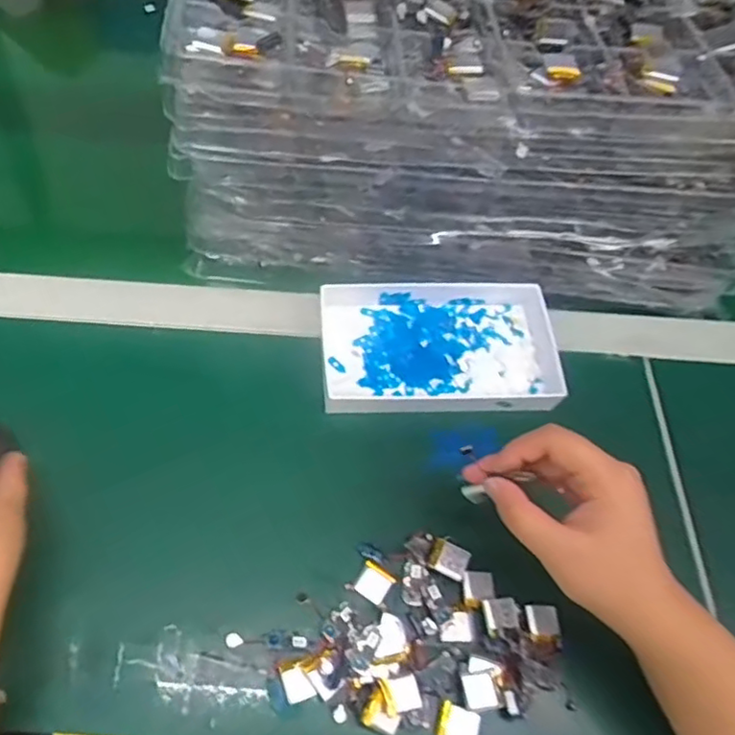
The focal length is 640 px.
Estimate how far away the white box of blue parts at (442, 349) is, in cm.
49.4
